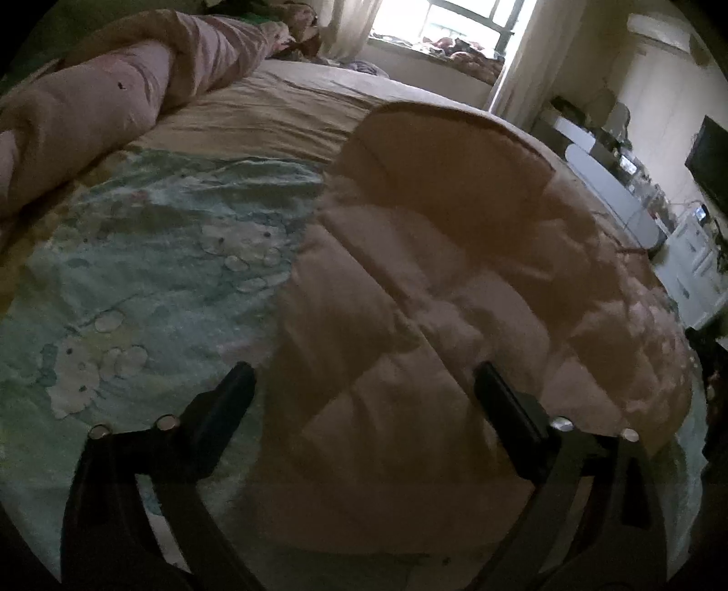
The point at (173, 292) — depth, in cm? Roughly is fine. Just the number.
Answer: 20
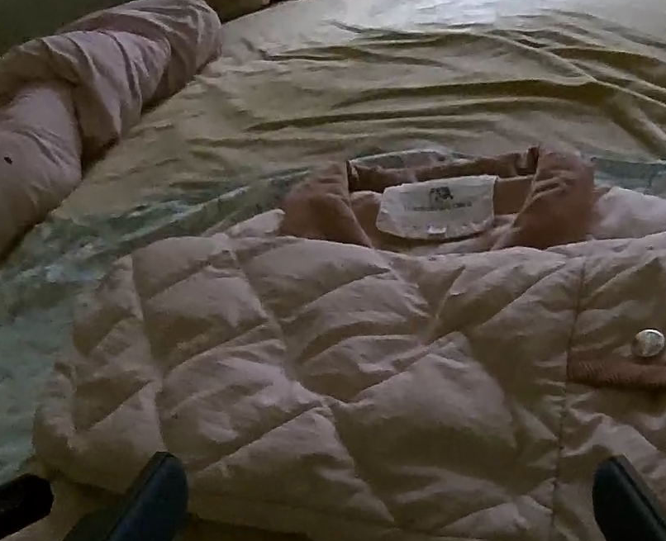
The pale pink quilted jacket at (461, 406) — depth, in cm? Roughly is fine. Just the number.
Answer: 19
